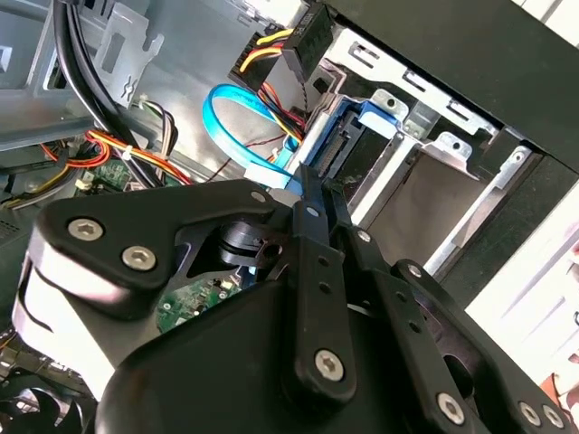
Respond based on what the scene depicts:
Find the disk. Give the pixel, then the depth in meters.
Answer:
(337, 144), 0.170 meters

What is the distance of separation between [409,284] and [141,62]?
233 mm

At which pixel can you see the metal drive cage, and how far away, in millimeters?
[426,182], 260 millimeters

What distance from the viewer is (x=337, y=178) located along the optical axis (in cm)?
17.3

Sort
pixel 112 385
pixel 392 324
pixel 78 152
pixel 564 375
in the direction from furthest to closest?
pixel 564 375 > pixel 78 152 > pixel 392 324 > pixel 112 385

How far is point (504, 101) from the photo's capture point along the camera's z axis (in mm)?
140

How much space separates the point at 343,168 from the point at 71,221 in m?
0.125

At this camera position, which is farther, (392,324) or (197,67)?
(197,67)

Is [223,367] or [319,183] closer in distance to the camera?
[223,367]

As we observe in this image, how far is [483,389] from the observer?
0.084 metres

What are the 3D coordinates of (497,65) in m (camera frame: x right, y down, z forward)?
(0.080, -0.057, 0.136)

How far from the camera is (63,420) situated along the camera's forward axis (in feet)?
1.052

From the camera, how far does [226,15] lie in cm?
28.9

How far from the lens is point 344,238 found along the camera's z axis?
0.122 metres

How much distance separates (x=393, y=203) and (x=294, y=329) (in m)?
0.261

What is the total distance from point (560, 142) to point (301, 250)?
4.91 inches

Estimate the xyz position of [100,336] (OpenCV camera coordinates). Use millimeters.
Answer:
(-34, 22, 64)

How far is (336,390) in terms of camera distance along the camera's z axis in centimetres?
6.0

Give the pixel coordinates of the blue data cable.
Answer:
(212, 118)

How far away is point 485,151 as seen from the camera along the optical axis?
15.2 centimetres
